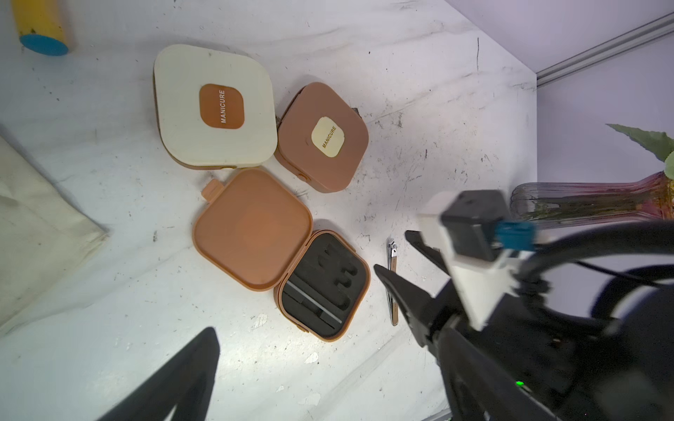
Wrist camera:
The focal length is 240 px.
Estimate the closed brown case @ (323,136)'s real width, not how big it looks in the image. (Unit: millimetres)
about 108 millimetres

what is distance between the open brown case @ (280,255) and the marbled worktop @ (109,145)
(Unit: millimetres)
about 185 millimetres

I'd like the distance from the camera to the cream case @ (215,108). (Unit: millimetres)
about 231 millimetres

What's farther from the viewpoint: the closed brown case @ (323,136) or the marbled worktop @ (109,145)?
the closed brown case

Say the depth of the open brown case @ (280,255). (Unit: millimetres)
about 272 millimetres

